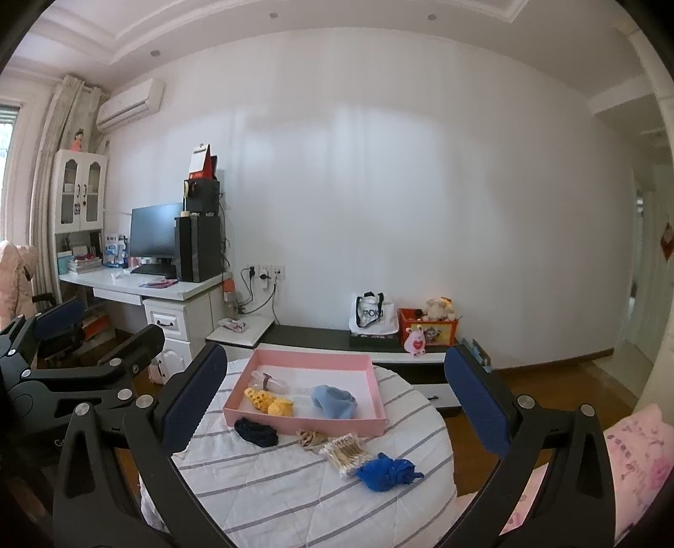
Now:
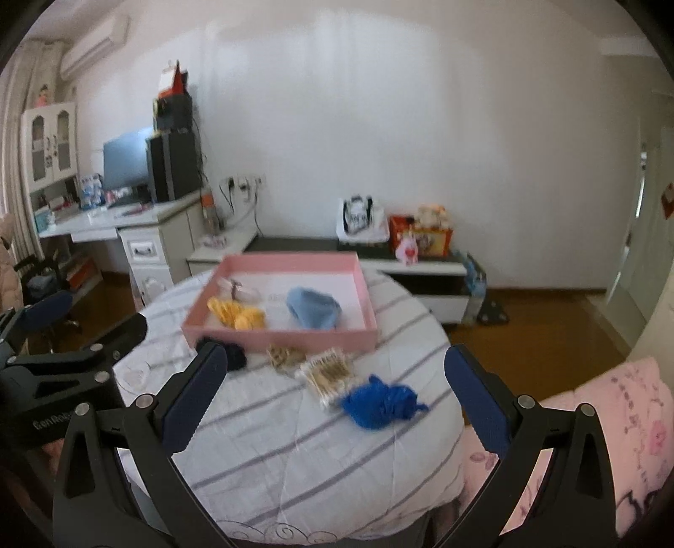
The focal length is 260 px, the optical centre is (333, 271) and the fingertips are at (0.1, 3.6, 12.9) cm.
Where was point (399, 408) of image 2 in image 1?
[400, 475]
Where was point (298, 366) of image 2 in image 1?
[322, 446]
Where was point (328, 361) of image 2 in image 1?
[346, 441]
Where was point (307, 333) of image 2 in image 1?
[330, 421]
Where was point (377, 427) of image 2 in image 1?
[383, 490]
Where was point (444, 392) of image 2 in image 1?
[438, 465]
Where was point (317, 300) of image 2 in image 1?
[337, 395]
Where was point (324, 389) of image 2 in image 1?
[343, 462]
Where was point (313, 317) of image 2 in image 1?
[334, 409]
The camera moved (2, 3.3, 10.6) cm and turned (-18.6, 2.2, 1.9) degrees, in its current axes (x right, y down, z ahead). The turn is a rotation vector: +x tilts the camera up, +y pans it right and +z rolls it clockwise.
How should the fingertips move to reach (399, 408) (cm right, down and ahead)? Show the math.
Match in image 1: (400, 475)
Lens distortion: too large to triangulate
Depth ≈ 24.7 cm
Right of the camera ≈ 7.1 cm
Down from the camera ≈ 14.8 cm
From the fingertips = (right, down, depth) - fingertips = (7.1, 14.8, 24.7) - (0.1, 3.6, 12.9) = (7.0, 11.2, 11.8) cm
Between the fingers? no
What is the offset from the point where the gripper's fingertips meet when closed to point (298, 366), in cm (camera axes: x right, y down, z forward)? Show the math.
Match in image 1: (322, 446)
Lens distortion: too large to triangulate
Depth ≈ 33.4 cm
Right of the camera ≈ -4.7 cm
Down from the camera ≈ 12.9 cm
From the fingertips = (right, down, depth) - fingertips = (-4.7, 12.9, 33.4) - (0.1, 3.6, 12.9) = (-4.8, 9.3, 20.5) cm
Between the fingers? no
